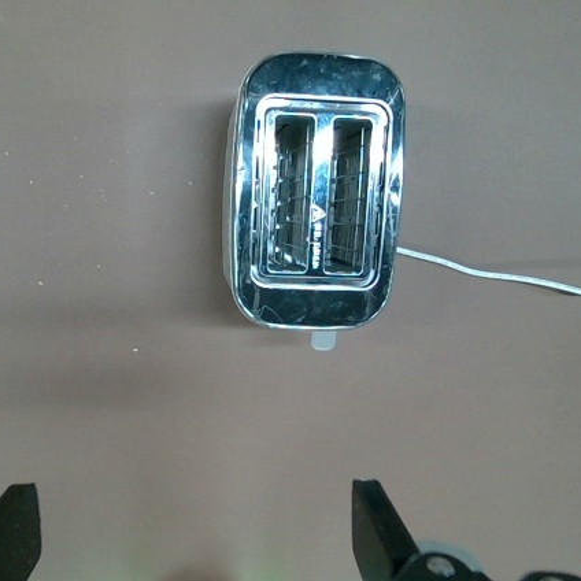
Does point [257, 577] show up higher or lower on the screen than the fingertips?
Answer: lower
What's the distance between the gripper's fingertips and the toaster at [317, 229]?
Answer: 13.8 inches
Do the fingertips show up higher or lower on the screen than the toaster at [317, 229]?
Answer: lower
